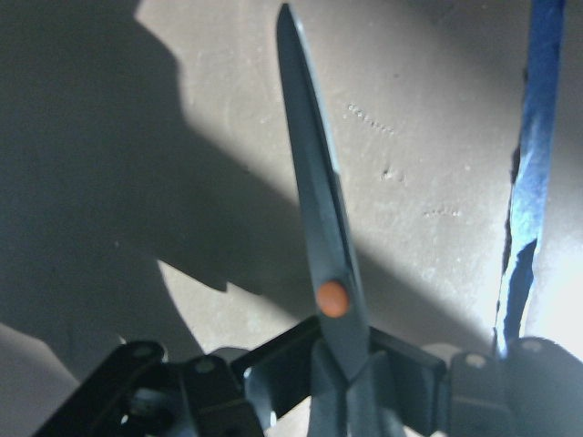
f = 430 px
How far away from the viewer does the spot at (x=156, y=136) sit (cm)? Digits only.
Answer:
13.3
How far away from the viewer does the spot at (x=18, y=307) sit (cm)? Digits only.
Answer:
14.5
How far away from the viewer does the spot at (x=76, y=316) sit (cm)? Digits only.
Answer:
14.6
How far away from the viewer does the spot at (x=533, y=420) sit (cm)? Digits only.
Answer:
8.9
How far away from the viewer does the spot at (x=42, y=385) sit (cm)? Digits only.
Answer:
15.0
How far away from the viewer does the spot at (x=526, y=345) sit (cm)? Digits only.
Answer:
10.5
